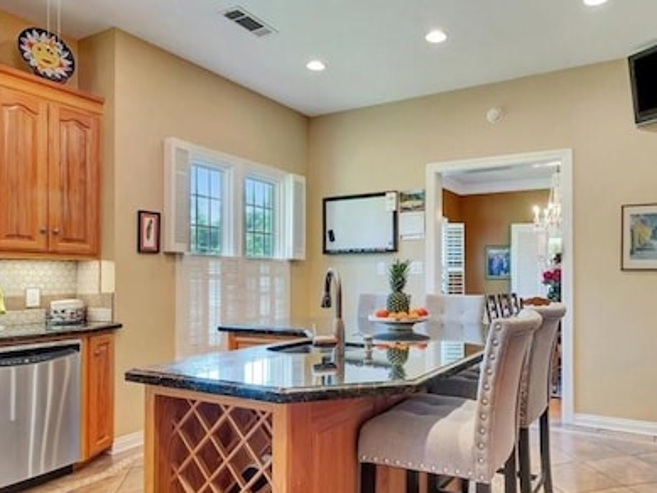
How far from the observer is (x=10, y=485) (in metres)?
3.09

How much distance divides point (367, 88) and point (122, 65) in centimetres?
202

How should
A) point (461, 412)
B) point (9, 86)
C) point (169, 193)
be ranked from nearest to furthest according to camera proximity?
point (461, 412), point (9, 86), point (169, 193)

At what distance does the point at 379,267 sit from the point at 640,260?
2428 millimetres

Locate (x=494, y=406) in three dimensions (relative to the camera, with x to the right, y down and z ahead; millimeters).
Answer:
(528, 507, 1529)

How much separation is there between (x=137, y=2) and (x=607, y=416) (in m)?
4.49

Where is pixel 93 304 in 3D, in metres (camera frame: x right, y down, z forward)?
(-1.61, 0.42, 3.83)

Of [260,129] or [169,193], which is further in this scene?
[260,129]

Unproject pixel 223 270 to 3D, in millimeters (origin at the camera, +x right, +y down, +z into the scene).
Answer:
(-880, 226, 4626)

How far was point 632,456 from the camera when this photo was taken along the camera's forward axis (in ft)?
10.3

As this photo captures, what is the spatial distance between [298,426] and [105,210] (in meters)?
2.88

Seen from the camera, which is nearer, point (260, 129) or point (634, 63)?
point (634, 63)

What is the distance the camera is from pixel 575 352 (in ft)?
12.9

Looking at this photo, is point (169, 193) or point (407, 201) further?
point (407, 201)

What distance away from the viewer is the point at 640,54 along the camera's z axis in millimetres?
3566

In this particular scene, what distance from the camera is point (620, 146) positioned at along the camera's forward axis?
12.6ft

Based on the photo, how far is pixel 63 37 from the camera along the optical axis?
4033 mm

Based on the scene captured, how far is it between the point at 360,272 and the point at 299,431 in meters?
3.80

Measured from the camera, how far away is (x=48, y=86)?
11.9ft

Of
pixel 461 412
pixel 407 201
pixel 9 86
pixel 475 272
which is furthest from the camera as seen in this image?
pixel 475 272

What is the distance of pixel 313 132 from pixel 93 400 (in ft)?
11.1

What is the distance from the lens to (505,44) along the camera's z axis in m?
3.74

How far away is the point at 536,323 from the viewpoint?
159cm
